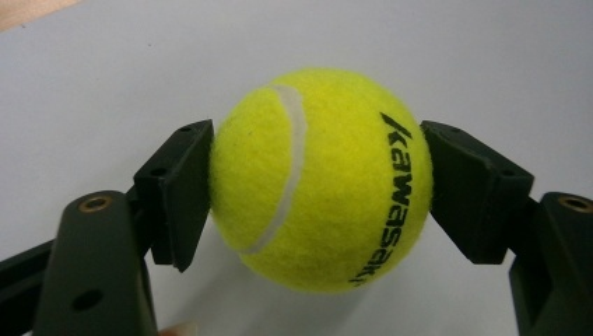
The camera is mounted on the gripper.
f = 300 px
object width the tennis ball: 6.6 cm
